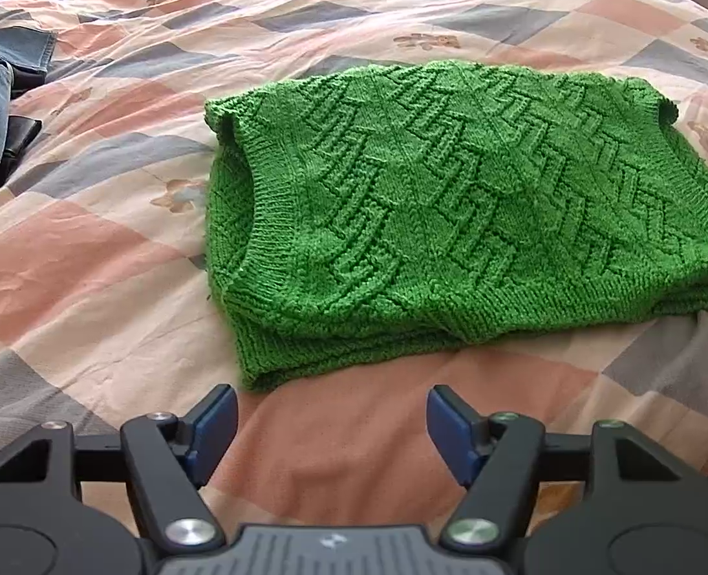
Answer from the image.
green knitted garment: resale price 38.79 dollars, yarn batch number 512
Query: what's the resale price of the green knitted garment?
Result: 38.79 dollars
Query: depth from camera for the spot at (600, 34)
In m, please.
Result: 0.55 meters
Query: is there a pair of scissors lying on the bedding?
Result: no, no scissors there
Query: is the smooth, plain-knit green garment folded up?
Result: it does look folded, but the knit isn't plain, it has a raised zigzag-like pattern.
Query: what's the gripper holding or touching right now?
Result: the gripper isn't holding anything, its jaws are open and empty.
